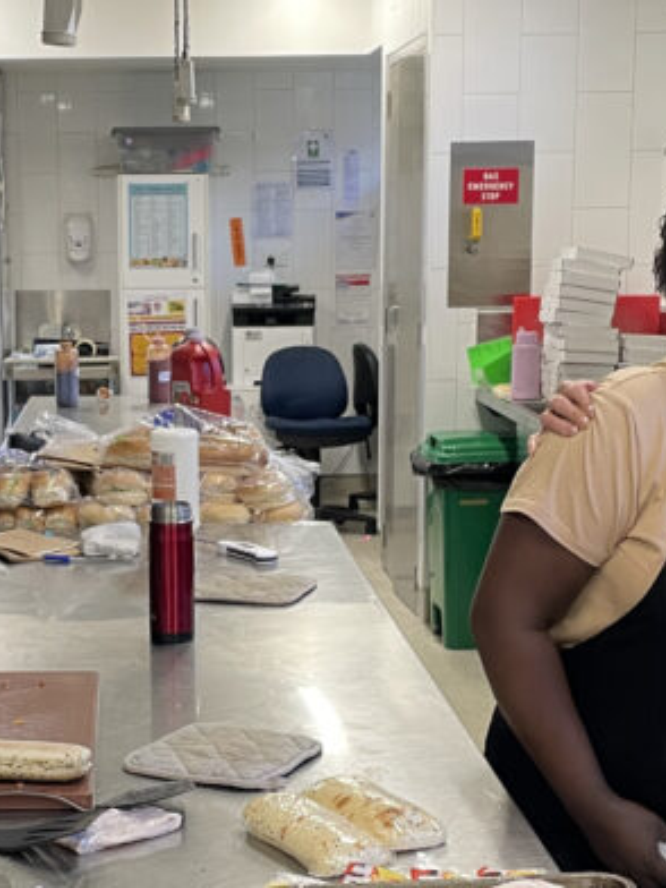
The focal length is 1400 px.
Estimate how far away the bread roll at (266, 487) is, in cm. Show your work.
Edge pixels: (236, 495), (291, 483)
Physical size: about 14.1 cm
Size in pixels = sqrt((291 - 236)^2 + (495 - 483)^2) = 56 px
Depth = focal length * physical size / size in pixels = 1400 * 14.1 / 56 = 352.5 cm
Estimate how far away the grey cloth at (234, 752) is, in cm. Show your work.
Edge pixels: (123, 767), (322, 746)
Physical size: about 26.7 cm
Size in pixels = sqrt((322 - 123)^2 + (767 - 746)^2) = 200 px
Depth = focal length * physical size / size in pixels = 1400 * 26.7 / 200 = 186.9 cm
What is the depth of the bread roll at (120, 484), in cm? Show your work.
Edge pixels: (92, 481), (150, 491)
Physical size: about 14.4 cm
Size in pixels = sqrt((150 - 92)^2 + (491 - 481)^2) = 59 px
Depth = focal length * physical size / size in pixels = 1400 * 14.4 / 59 = 341.7 cm
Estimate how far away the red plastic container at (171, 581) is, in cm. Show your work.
Edge pixels: (171, 500), (171, 644)
Physical size: about 24.6 cm
Size in pixels = 644 - 500 = 144 px
Depth = focal length * physical size / size in pixels = 1400 * 24.6 / 144 = 239.2 cm
